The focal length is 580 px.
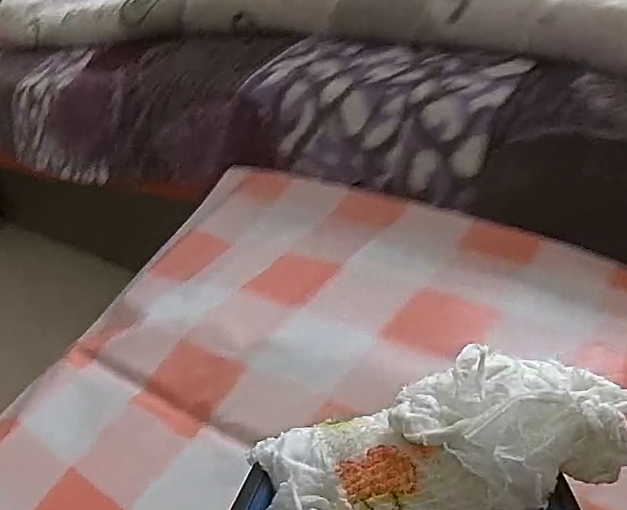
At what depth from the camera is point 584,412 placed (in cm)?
9.5

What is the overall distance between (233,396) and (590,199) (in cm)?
28.4

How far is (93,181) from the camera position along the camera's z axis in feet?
2.595

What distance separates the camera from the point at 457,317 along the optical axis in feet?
1.155

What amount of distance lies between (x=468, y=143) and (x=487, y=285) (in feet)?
0.426

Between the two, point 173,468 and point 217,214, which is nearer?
point 173,468

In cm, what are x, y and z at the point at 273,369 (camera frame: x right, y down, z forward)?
(-2.4, 6.6, 33.8)

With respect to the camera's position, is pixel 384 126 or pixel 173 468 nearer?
pixel 173 468

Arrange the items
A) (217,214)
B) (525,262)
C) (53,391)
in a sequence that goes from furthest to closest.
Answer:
(217,214) > (525,262) > (53,391)

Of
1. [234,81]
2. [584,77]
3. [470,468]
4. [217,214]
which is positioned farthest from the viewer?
[234,81]

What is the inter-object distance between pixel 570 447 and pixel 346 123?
44.3cm

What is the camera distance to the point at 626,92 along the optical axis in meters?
0.412

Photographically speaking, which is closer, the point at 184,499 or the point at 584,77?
the point at 184,499

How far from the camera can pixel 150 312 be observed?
16.17 inches

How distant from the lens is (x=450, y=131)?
454 millimetres

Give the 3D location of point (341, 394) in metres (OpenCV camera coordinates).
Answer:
(0.015, 0.077, 0.314)

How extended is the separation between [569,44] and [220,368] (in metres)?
0.389

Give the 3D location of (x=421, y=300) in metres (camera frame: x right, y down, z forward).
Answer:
(0.070, 0.029, 0.371)

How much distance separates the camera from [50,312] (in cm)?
92.0

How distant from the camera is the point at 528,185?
419 millimetres

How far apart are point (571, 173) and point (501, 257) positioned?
85 mm

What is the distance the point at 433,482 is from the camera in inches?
3.92

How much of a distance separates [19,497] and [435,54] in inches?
19.60
